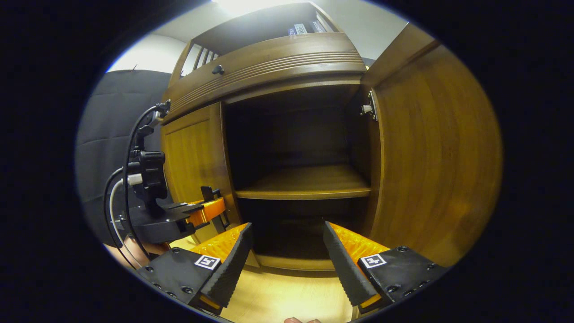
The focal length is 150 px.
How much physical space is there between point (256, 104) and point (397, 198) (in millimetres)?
318

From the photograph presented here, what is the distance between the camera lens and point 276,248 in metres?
0.39

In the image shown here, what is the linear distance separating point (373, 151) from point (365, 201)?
0.404 ft

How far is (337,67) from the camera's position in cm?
17.1

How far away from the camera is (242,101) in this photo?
9.30 inches

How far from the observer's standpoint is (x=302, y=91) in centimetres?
22.4

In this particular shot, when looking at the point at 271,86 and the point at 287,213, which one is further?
the point at 287,213

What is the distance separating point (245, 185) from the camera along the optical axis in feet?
1.00

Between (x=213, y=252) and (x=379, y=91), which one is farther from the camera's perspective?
(x=379, y=91)

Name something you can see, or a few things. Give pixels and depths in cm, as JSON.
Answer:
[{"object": "shelf", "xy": [305, 184], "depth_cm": 30.2}]

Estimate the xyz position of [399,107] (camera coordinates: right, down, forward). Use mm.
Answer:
(121, -70, 109)

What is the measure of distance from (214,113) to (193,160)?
12.6 centimetres

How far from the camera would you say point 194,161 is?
0.27 meters

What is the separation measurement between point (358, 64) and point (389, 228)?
0.29 meters

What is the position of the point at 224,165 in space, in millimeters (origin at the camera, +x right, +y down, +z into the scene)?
(-116, 2, 247)

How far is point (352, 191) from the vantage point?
0.23 metres

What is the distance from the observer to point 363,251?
78 millimetres
